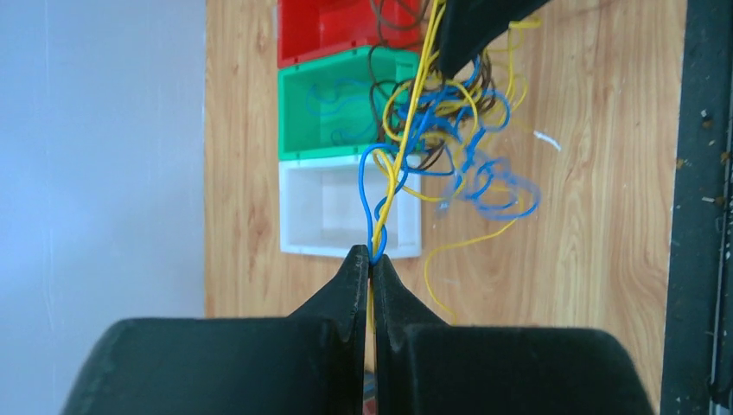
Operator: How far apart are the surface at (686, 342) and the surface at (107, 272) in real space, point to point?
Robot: 29.4 inches
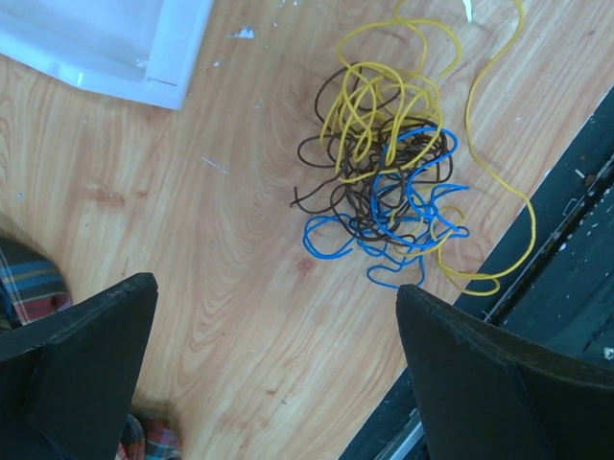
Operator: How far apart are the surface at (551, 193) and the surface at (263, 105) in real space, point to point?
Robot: 8.4 inches
